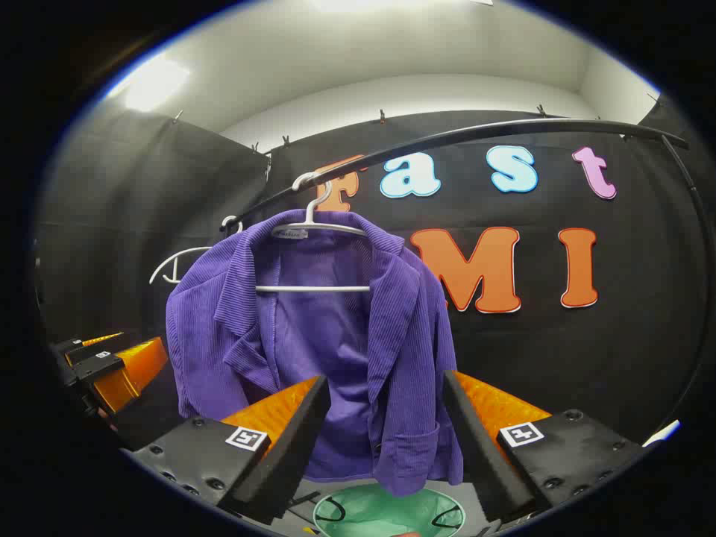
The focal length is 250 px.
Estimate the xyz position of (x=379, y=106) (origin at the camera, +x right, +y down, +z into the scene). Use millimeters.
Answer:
(93, -1080, 1094)

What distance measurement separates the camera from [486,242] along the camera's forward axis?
73.4cm

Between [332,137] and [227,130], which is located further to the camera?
[227,130]

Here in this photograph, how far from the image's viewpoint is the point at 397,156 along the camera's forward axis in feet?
0.87

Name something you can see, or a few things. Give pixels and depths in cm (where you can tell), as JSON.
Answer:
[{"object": "empty hanger", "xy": [179, 269]}, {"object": "dark rail", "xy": [500, 130], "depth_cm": 17.6}, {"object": "white hanger", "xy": [311, 224]}, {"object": "green hamper", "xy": [380, 510]}, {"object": "purple jacket", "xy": [320, 329], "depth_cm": 35.8}, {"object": "pale ceiling", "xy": [380, 59]}]

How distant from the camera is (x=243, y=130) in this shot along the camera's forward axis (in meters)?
1.66

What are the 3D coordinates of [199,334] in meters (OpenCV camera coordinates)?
(-0.217, 0.098, 0.261)

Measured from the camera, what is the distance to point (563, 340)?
0.57m

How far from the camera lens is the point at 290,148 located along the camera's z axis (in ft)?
3.98

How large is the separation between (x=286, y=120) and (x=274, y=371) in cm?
187.7

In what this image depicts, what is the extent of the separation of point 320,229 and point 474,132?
274mm

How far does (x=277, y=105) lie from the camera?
5.024ft

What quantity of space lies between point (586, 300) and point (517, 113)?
3.257ft

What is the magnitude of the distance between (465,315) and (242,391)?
0.71 meters

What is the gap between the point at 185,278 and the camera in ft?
0.91

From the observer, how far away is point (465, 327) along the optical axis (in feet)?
2.42

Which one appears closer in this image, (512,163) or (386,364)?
(386,364)

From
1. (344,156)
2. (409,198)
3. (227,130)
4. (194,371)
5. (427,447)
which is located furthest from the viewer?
(227,130)
